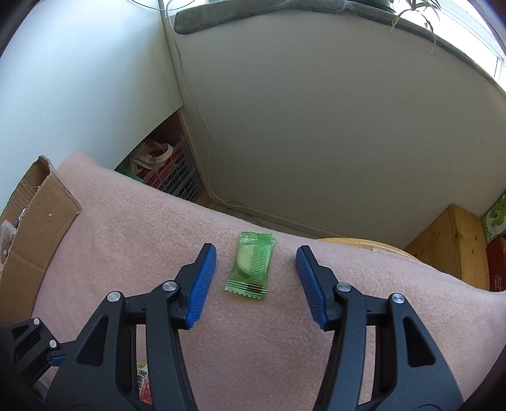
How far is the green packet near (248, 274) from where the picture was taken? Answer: It's 11.3cm away.
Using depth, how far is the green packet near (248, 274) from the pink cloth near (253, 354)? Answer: Estimated: 5.1cm.
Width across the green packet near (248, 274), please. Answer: Maybe 2.1cm.
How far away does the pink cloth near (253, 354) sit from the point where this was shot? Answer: That's 8.6cm.
